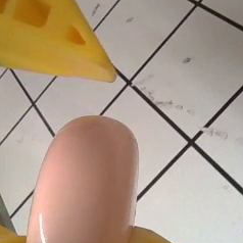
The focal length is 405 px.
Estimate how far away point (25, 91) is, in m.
0.53
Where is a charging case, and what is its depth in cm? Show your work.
Location: (82, 208)
Opposite edges: (30, 215), (129, 233)
Apparent size = sqrt((129 - 30)^2 + (233 - 215)^2) = 101 px
Real size: about 2.0 cm
Depth = focal length * real size / apparent size = 405 * 2.0 / 101 = 8.0 cm
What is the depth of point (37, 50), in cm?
11.8
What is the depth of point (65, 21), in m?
0.12
